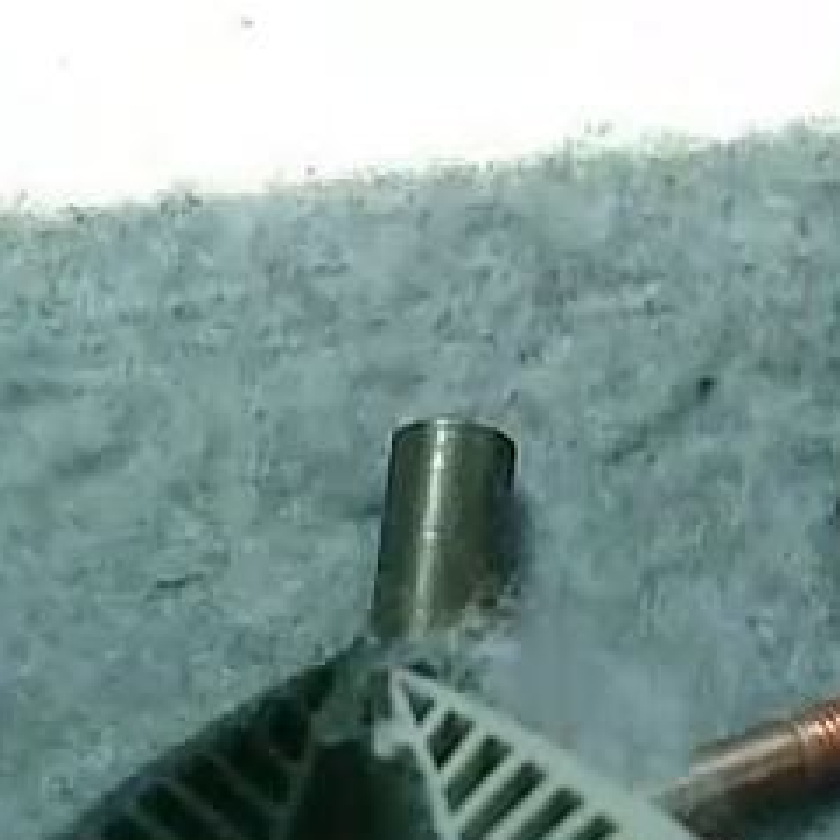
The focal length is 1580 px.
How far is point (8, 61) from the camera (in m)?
0.271
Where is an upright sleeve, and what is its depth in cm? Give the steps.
Pixel: (449, 519)
Edges: (435, 632), (462, 420)
Size in pixels = √((462 − 435)² + (632 − 420)²) = 214 px
Real size ≈ 3.0 cm
Distance = focal length × real size ÷ size in pixels = 1580 × 3.0 ÷ 214 = 22.1 cm
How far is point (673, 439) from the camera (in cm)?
23.4
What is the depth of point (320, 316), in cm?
24.6
